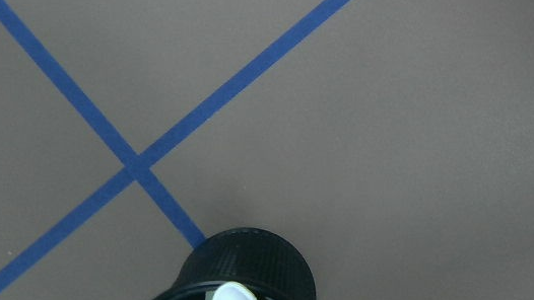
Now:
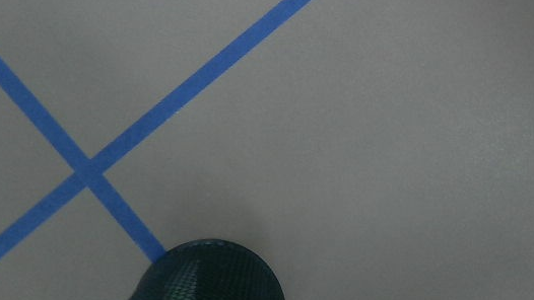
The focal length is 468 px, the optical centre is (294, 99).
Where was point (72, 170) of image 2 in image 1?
[123, 165]
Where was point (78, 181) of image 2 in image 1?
[128, 175]
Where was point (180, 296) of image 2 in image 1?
[226, 275]
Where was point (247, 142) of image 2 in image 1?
[280, 140]
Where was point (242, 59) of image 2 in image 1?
[275, 64]
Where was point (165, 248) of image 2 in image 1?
[206, 236]
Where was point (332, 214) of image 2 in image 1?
[358, 206]
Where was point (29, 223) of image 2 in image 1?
[84, 213]
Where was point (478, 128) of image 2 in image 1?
[495, 127]
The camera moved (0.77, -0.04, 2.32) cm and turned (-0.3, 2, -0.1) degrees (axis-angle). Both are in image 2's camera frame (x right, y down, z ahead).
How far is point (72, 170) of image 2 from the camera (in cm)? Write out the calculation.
Match in image 1: (123, 165)
Lens distortion: small
Corrected for the turn = (123, 165) rotated by (0.3, -2, 0.1) degrees = (104, 163)
Parallax in x = 104 - 72 = 32 px
Pixels from centre = 104 - 294 = -190 px
Depth = (focal length * move right - pixels from centre * move ahead) / parallax = (468 * 0.77 - (-190) * 2.32) / 32 = (360.36 - (-440.8)) / 32 = 801.16 / 32 = 25.0 cm
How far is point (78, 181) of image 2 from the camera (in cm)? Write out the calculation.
Match in image 1: (128, 175)
Lens distortion: small
Corrected for the turn = (128, 175) rotated by (0.3, -2, 0.1) degrees = (109, 173)
Parallax in x = 109 - 78 = 31 px
Pixels from centre = 109 - 294 = -185 px
Depth = (focal length * move right - pixels from centre * move ahead) / parallax = (468 * 0.77 - (-185) * 2.32) / 31 = (360.36 - (-429.2)) / 31 = 789.56 / 31 = 25.5 cm
